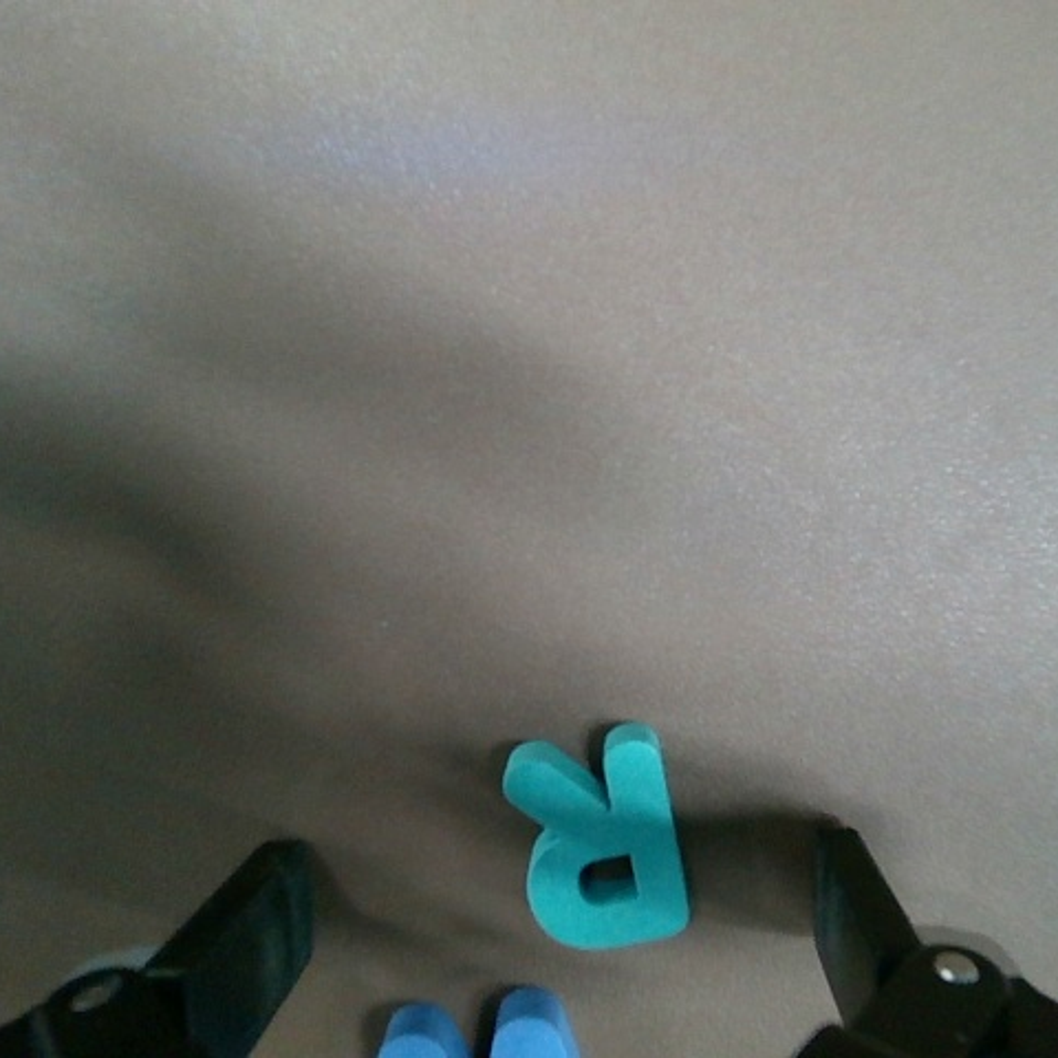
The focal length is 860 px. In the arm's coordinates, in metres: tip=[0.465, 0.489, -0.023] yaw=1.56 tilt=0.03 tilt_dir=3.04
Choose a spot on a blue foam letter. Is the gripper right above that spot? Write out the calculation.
Blue foam letter: at (618, 825)
Going straight down, the gripper lands at: (563, 842)
Gap right in the image ≈ 0.010 m
Gap up in the image ≈ 0.015 m
Image right, in the arm's axes = (cos(yaw), sin(yaw)) = (cos(1.56), sin(1.56)) = (0.011, 1.000)
Image up, in the arm's axes = (-sin(yaw), cos(yaw)) = (-1.000, 0.011)
Move = gap right · image right + gap up · image up = 0.010 · (0.011, 1.000) + 0.015 · (-1.000, 0.011) = (-0.015, 0.010) m
Goal = tip + move = (0.465, 0.489) + (-0.015, 0.010) = (0.450, 0.499) m
Distance to move = √((-0.015)² + 0.010²) = 0.018 m
Lined up (within 0.02 m)? 0.018 < 0.02, so yes
